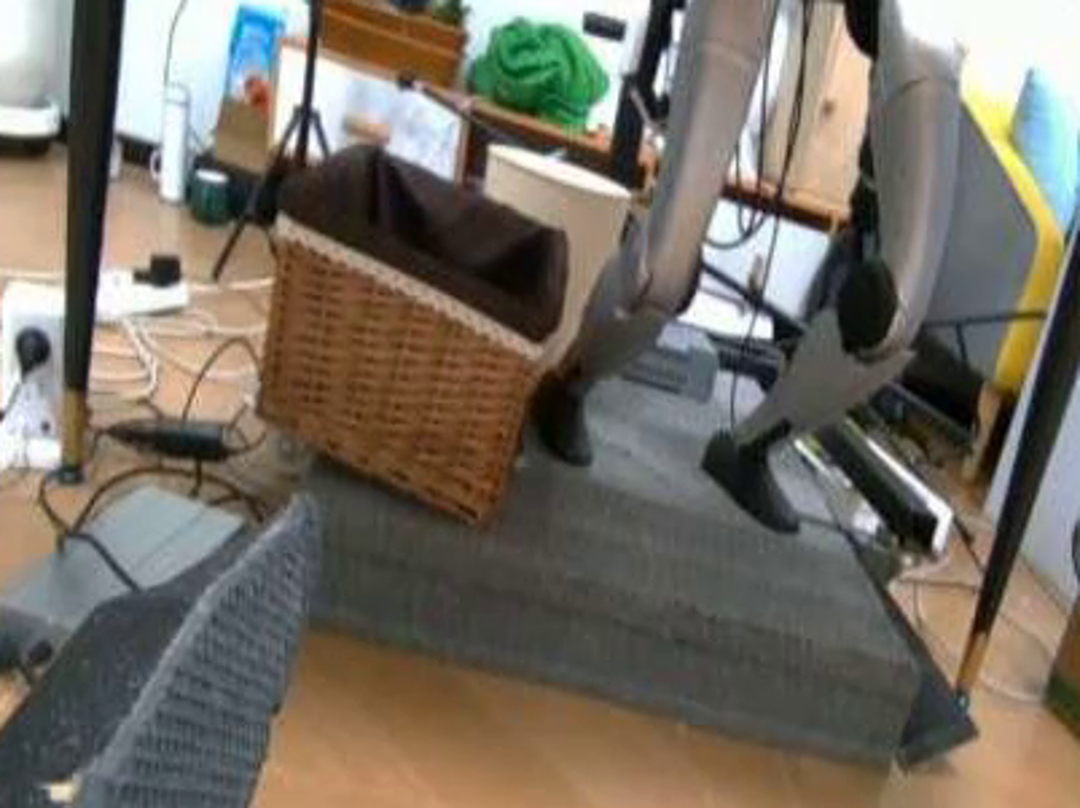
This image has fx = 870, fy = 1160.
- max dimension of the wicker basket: 29.2 centimetres
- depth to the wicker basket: 98.0 centimetres
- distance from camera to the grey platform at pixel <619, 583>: 101.7 centimetres
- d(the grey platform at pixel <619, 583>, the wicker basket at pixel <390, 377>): 31.5 centimetres
